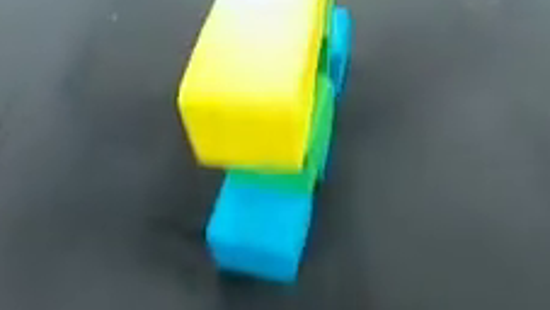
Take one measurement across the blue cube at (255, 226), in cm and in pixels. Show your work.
Actual size ~ 3.3 cm
Edges: (212, 216), (306, 239)
Size in the image = sqrt((306 - 212)**2 + (239 - 216)**2) = 97 px
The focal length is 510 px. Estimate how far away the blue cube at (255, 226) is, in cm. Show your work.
Depth = focal length * actual size / size in the image = 510 * 3.3 / 97 = 17.4 cm
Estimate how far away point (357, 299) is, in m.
0.192
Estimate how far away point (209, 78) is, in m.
0.122
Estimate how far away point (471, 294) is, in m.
0.193
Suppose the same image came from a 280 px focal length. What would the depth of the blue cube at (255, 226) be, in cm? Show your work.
Depth = focal length * actual size / size in the image = 280 * 3.3 / 97 = 9.5 cm
